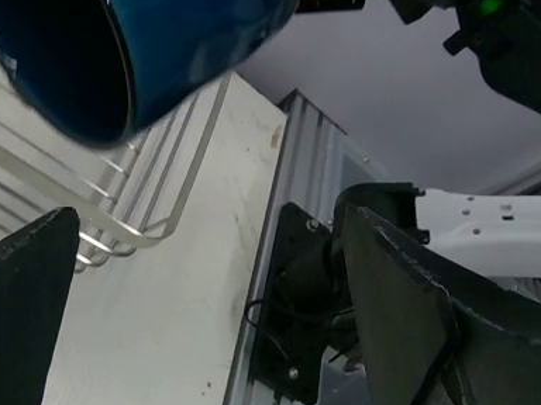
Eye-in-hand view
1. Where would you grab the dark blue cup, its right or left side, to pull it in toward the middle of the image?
right
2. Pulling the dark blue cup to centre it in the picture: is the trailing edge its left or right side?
left
